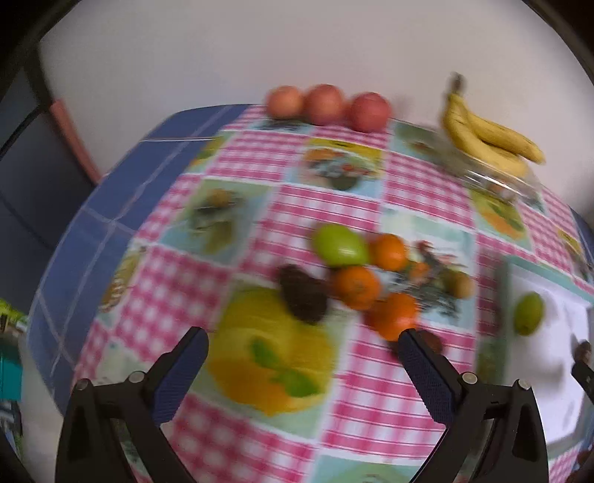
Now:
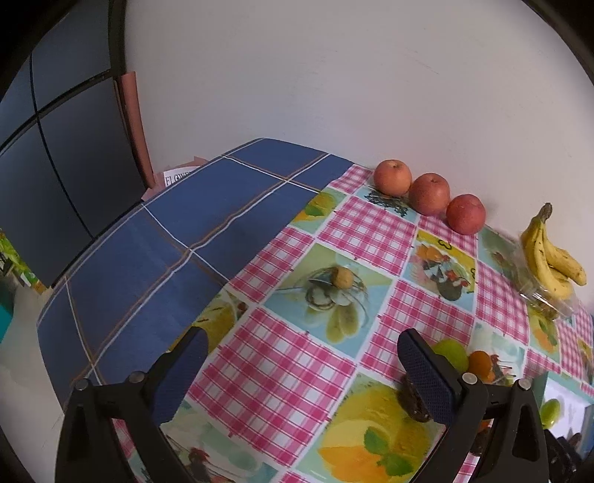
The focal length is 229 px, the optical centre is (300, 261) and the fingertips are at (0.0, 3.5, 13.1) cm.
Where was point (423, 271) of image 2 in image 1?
[311, 170]
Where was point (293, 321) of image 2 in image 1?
[179, 247]
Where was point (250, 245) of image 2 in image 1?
[153, 200]
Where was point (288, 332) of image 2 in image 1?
[175, 256]
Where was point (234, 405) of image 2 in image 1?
[140, 331]
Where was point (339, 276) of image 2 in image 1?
[217, 198]
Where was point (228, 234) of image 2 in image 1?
[139, 199]
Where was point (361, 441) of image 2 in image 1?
[247, 354]
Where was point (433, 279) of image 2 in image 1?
[324, 175]
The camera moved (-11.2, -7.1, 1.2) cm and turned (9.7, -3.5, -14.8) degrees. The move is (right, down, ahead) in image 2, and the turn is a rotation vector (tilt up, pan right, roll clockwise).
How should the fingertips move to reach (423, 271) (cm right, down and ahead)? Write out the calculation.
Match in image 1: (311, 170)
Lens distortion: too large to triangulate
Estimated depth ≈ 27.4 cm
Right of the camera ≈ 16.4 cm
Down from the camera ≈ 1.3 cm
Offset = (right, down, depth) − fingertips = (16.4, 1.3, 27.4) − (0.0, 3.5, 13.1) = (16.4, -2.2, 14.3) cm
Is that point where the fingertips would close? no
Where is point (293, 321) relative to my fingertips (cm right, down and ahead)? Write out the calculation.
Match in image 1: (179, 247)
Lens distortion: too large to triangulate
Estimated depth ≈ 23.3 cm
Right of the camera = (x − centre x) × depth / focal length = (293 − 300) × 23.3 / 229 = -0.7 cm
Down from the camera = (y − centre y) × depth / focal length = (321 − 261) × 23.3 / 229 = 6.1 cm
Offset = (right, down, depth) − fingertips = (-0.7, 6.1, 23.3) − (0.0, 3.5, 13.1) = (-0.7, 2.6, 10.2) cm
Is that point where the fingertips would close? no
